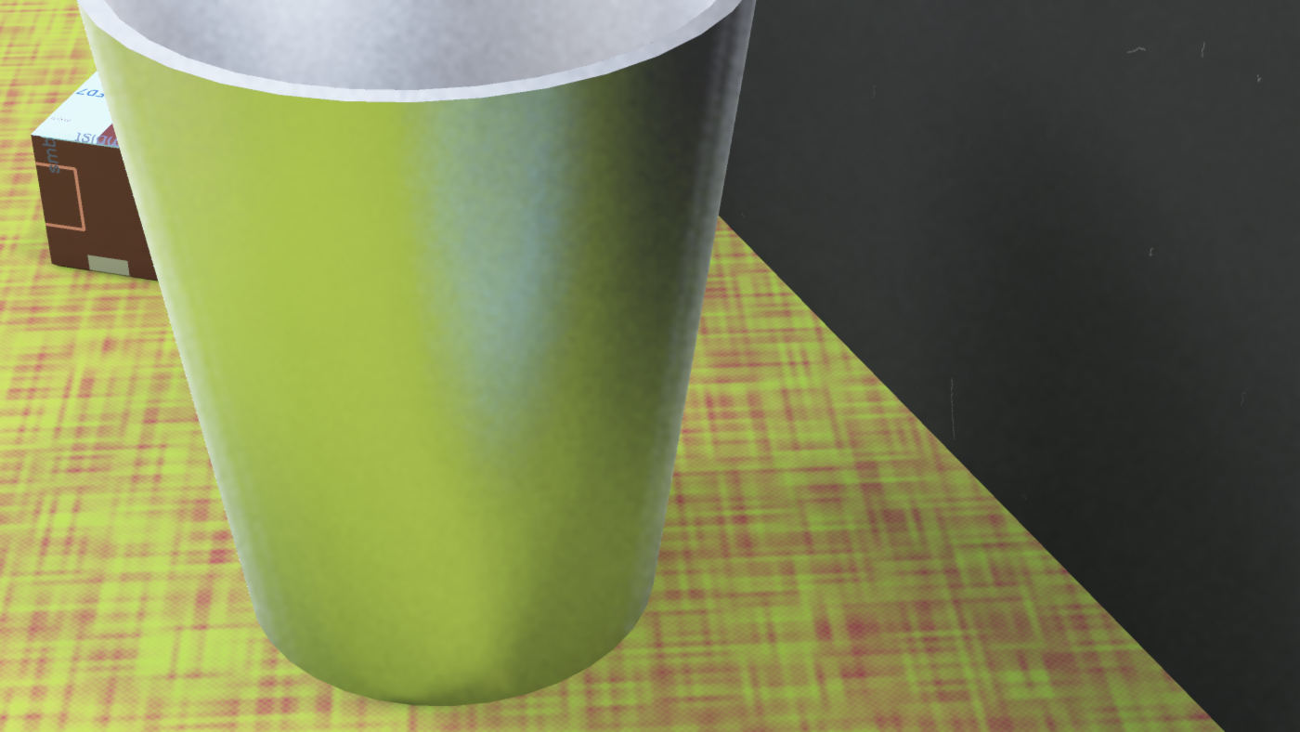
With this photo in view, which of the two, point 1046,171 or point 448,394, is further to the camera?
point 1046,171

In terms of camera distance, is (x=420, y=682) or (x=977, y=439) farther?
(x=977, y=439)

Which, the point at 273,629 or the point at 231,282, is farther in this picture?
the point at 273,629

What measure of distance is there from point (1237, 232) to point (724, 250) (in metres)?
0.152

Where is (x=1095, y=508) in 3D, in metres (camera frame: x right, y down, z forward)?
(0.066, 0.021, 0.342)

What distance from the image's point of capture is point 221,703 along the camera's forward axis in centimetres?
32.7

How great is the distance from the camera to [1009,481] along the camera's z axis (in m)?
0.363

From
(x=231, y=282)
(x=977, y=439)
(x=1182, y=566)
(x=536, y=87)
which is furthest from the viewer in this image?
(x=977, y=439)

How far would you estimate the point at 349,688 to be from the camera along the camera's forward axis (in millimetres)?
329

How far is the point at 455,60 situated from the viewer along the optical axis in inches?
13.58

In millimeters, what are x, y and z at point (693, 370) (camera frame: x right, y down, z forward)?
(8, 1, 399)

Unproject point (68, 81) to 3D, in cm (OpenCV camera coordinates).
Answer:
(-12.4, -6.1, 49.0)

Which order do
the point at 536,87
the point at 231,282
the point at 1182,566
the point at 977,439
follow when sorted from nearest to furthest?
the point at 536,87
the point at 231,282
the point at 1182,566
the point at 977,439

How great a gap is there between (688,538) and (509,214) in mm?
101

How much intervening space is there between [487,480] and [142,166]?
6.0cm

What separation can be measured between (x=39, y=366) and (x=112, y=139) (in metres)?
0.043

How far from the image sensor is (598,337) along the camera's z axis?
0.292m

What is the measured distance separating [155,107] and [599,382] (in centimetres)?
6.6

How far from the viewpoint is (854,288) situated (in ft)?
1.304

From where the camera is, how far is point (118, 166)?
0.409 m

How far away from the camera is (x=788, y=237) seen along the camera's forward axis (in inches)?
16.42

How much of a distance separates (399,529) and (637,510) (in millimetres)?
36

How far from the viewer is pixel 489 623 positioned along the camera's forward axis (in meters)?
0.317
